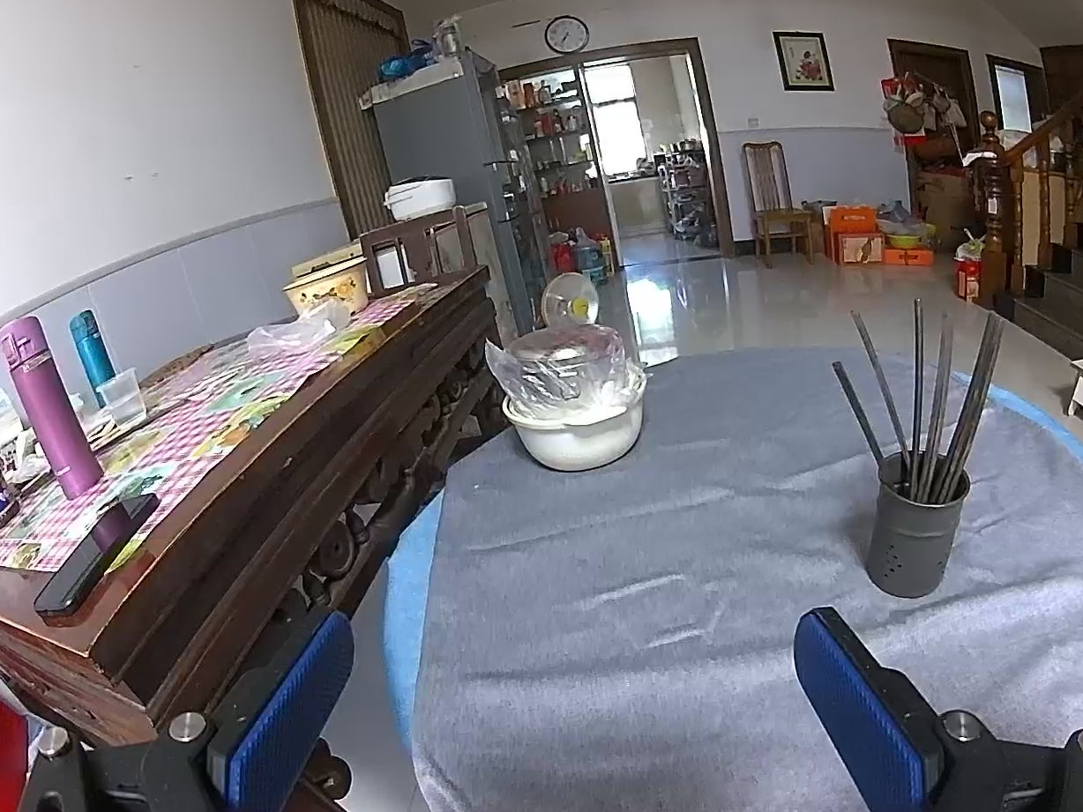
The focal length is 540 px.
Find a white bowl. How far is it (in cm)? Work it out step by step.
Position in the image: (558, 444)
Edge pixels: (519, 434), (638, 434)
Size in the image = 638 - 519 = 119 px
Physical size ≈ 14.8 cm
Distance from the camera = focal length × physical size / size in the image = 540 × 14.8 / 119 = 67.2 cm
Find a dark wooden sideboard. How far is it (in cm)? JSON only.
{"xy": [298, 520], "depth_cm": 45.3}
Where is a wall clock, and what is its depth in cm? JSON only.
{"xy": [568, 34], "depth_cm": 352.1}
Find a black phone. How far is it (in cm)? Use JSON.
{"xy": [131, 516], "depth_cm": 33.1}
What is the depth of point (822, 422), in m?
0.652
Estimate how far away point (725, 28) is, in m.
3.345
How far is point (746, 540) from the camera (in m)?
0.498
